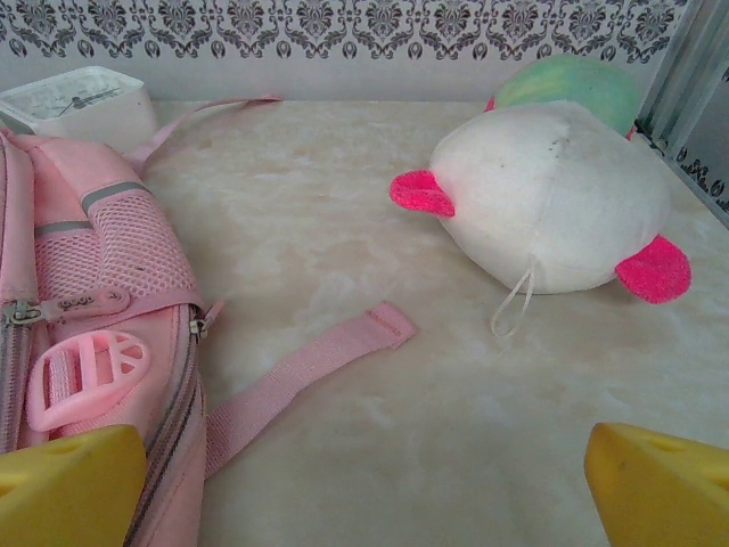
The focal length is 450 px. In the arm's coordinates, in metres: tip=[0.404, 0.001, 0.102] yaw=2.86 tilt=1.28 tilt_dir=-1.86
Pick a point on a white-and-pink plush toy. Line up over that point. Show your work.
White-and-pink plush toy: pixel (553, 205)
Going straight down, the gripper lands: below the image
Gap right in the image ≈ 0.086 m
Gap up in the image ≈ 0.126 m
Image right, in the arm's axes = (cos(yaw), sin(yaw)) = (cos(2.86), sin(2.86)) = (-0.961, 0.278)
Image up, in the arm's axes = (-sin(yaw), cos(yaw)) = (-0.278, -0.961)
Move = gap right × image right + gap up × image up = 0.086 × (-0.961, 0.278) + 0.126 × (-0.278, -0.961) = (-0.118, -0.097) m
New position = tip + move = (0.404, 0.001) + (-0.118, -0.097) = (0.286, -0.096) m
Distance to move = √((-0.118)² + (-0.097)²) = 0.153 m
Lined up before the move (within 0.02 m)? 0.153 ≥ 0.02, so no
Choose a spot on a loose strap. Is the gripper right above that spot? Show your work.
Loose strap: pixel (309, 370)
Going straight down, the gripper lands: below the image
Gap right in the image ≈ -0.026 m
Gap up in the image ≈ 0.082 m
Image right, in the arm's axes = (cos(yaw), sin(yaw)) = (cos(2.86), sin(2.86)) = (-0.961, 0.278)
Image up, in the arm's axes = (-sin(yaw), cos(yaw)) = (-0.278, -0.961)
Move = gap right × image right + gap up × image up = -0.026 × (-0.961, 0.278) + 0.082 × (-0.278, -0.961) = (0.002, -0.086) m
New position = tip + move = (0.404, 0.001) + (0.002, -0.086) = (0.406, -0.085) m
Distance to move = √(0.002² + (-0.086)²) = 0.086 m
Lined up (within 0.02 m)? 0.086 ≥ 0.02, so no
